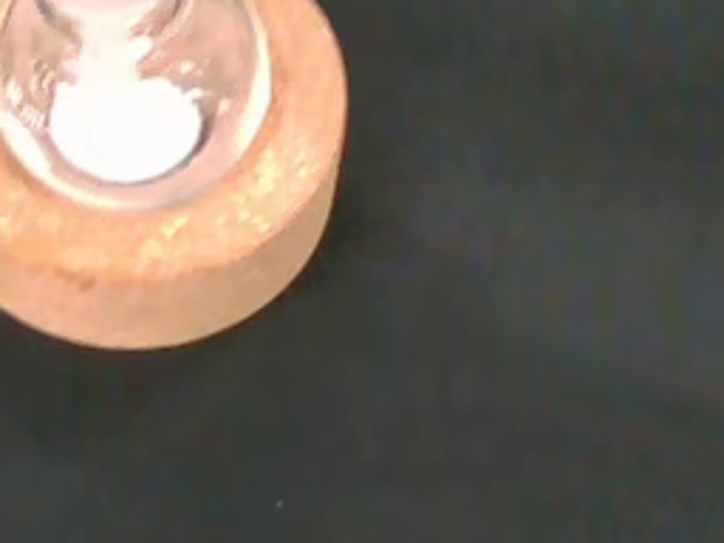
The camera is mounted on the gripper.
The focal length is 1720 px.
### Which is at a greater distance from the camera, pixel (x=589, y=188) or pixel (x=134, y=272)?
Pixel (x=589, y=188)

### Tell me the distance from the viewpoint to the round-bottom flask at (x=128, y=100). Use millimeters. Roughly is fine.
About 295 mm

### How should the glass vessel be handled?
Grip it gently and keep it upright, since glass can break and the contents could spill.

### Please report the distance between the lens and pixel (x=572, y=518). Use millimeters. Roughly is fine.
About 310 mm

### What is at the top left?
It is a clear glass vessel with white material inside, sitting in a tan ring-shaped holder.

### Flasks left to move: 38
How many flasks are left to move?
38 flasks

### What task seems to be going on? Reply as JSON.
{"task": "handling a glass vessel resting in a ring-shaped holder"}

